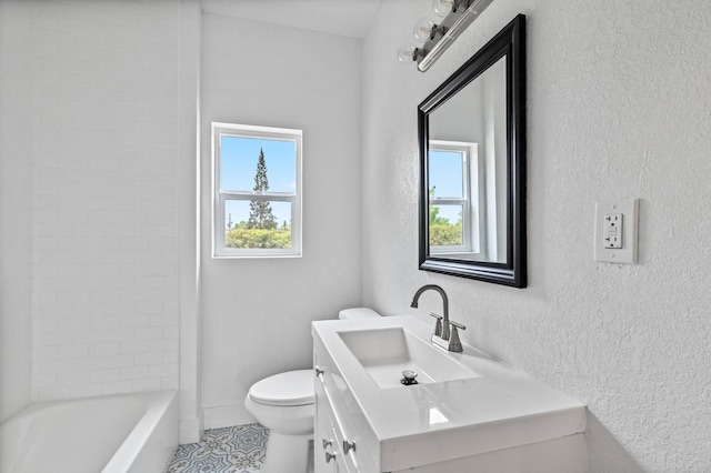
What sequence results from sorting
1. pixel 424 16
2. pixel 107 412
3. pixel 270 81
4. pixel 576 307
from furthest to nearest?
1. pixel 270 81
2. pixel 107 412
3. pixel 424 16
4. pixel 576 307

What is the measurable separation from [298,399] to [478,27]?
1.71m

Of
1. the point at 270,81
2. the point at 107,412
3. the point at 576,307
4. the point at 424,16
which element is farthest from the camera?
the point at 270,81

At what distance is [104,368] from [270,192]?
1413mm

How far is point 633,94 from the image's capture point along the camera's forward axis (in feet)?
2.22

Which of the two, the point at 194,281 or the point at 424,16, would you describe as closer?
the point at 424,16

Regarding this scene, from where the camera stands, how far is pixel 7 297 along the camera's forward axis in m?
1.72

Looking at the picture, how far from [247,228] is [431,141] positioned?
4.61 feet

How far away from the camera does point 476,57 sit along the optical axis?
1.13 m

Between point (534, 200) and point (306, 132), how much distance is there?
1748 mm

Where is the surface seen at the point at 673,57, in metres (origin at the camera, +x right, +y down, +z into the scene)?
(0.57, -0.32, 0.61)

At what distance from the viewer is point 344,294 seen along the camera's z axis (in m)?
2.41

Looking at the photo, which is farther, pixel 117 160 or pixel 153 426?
pixel 117 160

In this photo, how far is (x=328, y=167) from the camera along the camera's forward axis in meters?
2.39

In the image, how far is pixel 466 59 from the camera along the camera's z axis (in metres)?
1.22

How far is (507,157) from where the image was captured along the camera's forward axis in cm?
100

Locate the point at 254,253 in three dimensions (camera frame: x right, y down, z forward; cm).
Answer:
(-68, 12, 230)

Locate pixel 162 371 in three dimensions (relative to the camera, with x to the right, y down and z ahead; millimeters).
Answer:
(-1142, 800, 2029)

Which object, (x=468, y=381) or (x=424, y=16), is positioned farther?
(x=424, y=16)

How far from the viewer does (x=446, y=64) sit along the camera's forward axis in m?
1.34

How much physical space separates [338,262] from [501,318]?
4.83ft

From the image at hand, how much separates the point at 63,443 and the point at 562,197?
8.13 feet

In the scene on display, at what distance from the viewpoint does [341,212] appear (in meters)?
2.41
